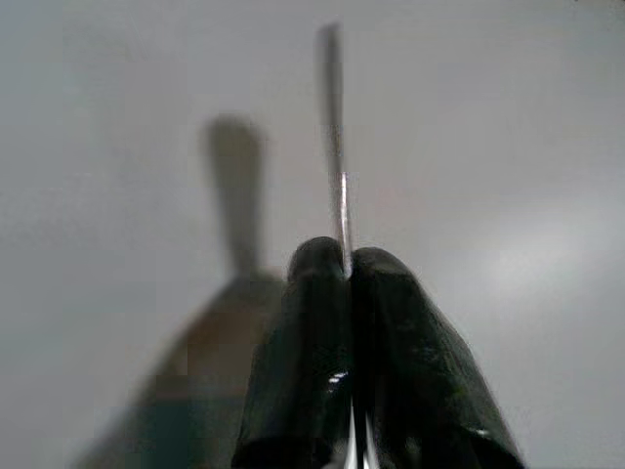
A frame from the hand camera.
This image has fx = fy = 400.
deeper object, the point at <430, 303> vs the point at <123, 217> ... The point at <123, 217>
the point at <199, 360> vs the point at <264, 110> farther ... The point at <264, 110>
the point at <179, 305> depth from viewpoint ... 9.9 centimeters
